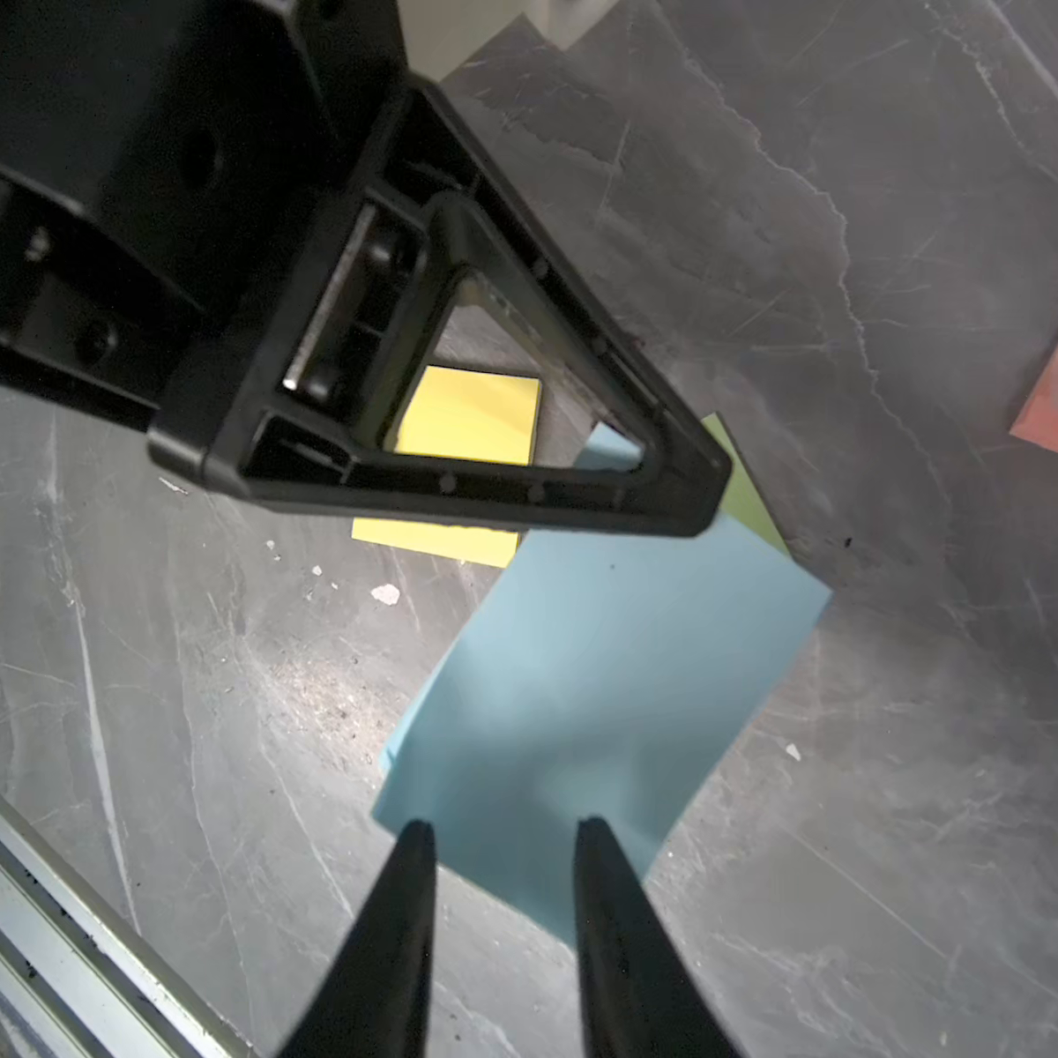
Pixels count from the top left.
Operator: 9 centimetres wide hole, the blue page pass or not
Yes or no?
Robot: yes
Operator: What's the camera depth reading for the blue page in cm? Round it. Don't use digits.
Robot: ten centimetres
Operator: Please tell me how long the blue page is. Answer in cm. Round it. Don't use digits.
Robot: seven centimetres
